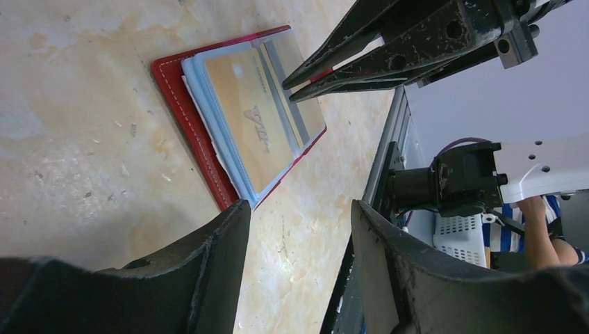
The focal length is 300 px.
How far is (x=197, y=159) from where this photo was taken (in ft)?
0.551

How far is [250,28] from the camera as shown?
0.224m

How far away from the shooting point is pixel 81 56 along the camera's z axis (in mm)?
123

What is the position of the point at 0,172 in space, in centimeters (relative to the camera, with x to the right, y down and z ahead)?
(-9.9, 0.2, 9.9)

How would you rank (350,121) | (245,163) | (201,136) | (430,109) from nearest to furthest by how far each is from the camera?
(201,136)
(245,163)
(350,121)
(430,109)

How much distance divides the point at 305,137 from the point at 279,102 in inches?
1.72

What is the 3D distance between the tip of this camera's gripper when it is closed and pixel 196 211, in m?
0.058

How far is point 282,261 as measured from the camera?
0.225 meters

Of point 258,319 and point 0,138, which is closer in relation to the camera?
point 0,138

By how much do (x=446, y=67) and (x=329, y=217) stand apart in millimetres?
172

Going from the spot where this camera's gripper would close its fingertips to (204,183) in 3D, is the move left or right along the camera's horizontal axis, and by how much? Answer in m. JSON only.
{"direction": "left", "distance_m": 0.054}

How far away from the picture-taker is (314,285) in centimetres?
26.0

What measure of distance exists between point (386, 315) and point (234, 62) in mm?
160

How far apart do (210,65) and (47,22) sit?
71mm

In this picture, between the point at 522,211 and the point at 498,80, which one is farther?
the point at 522,211

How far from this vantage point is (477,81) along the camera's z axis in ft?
2.041

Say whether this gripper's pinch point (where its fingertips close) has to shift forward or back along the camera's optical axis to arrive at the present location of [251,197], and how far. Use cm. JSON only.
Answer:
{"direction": "forward", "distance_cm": 4.0}

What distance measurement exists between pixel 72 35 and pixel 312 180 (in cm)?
19.9

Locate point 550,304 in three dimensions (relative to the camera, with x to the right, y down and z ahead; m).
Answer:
(0.029, 0.016, 0.035)

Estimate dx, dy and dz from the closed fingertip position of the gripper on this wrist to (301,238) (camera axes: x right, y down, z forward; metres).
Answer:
(0.001, 0.040, 0.101)

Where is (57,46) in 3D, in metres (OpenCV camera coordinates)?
(-0.095, -0.047, 0.116)

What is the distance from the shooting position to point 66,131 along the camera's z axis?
115 mm

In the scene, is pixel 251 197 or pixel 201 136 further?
pixel 251 197

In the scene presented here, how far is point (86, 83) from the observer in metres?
0.123

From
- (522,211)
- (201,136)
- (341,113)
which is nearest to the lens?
(201,136)

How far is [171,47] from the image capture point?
0.161m

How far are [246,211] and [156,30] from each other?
4.15 inches
